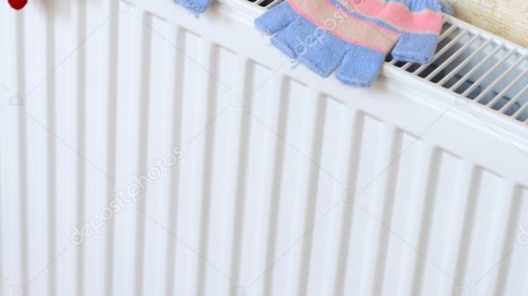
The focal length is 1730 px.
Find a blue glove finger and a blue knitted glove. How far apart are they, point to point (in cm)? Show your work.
Blue glove finger: at (325, 52), depth: about 126.4 cm
Blue knitted glove: at (355, 26), depth: about 128.4 cm
Gap across the image: about 3.0 cm
Depth gap = 128.4 - 126.4 = 2.0 cm
Distance = sqrt(gap across the image^2 + depth gap^2) = sqrt(3.0^2 + 2.0^2) = 3.6 cm
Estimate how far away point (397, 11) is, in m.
1.308
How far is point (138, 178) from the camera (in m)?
1.446
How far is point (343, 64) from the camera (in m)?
1.256
